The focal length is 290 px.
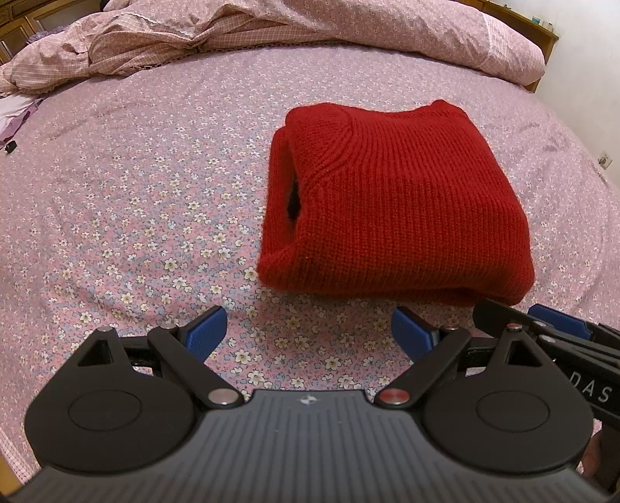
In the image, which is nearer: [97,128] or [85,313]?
[85,313]

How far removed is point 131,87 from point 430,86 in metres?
0.63

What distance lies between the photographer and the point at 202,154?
1.047 ft

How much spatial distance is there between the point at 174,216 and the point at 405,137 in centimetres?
22.5

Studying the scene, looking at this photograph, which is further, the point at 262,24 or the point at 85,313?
the point at 262,24

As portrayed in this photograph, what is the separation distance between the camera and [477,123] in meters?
0.42

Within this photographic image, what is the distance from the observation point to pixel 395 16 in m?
0.53

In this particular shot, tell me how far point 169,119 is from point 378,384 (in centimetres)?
42.5

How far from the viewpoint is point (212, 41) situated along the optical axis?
1.773 ft

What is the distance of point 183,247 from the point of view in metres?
0.24

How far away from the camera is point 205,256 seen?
236mm

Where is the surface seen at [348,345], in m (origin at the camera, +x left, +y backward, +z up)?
(-0.029, -0.201, -0.074)

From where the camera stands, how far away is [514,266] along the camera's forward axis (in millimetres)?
174

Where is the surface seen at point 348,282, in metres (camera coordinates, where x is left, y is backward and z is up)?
(-0.023, -0.167, -0.023)

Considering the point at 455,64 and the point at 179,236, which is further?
the point at 455,64

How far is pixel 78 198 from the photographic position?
0.27m

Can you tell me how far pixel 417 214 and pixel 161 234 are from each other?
8.63 inches

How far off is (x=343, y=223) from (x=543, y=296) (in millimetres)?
253

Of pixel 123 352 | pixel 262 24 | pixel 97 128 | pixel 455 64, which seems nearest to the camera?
pixel 123 352

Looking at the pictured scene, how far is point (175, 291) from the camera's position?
21.5 cm

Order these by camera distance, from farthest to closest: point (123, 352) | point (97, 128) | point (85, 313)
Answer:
point (97, 128) > point (85, 313) > point (123, 352)

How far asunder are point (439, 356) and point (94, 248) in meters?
0.29

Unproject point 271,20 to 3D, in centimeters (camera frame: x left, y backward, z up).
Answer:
(8.9, -52.6, 52.1)
